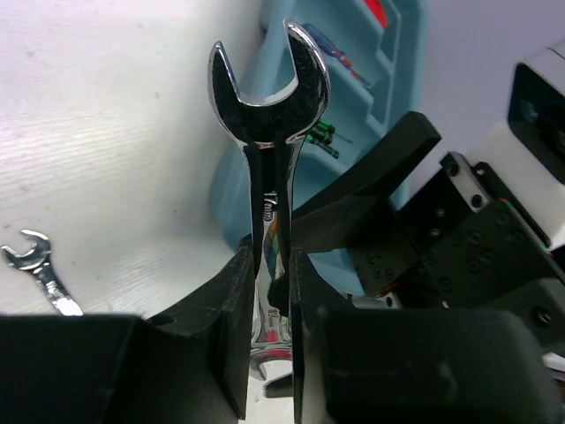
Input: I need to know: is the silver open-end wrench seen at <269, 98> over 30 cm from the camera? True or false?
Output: False.
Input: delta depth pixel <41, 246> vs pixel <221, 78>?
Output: Roughly 15.5 cm.
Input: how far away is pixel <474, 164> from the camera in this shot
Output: Roughly 17.0 cm.
